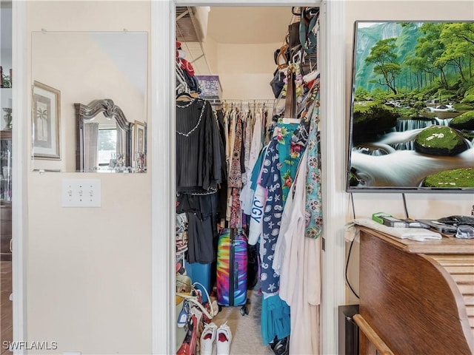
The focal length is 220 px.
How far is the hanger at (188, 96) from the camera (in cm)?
161.9
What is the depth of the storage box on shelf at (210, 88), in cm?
213.3
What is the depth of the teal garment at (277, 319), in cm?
143.2
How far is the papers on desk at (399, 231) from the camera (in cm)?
67.1
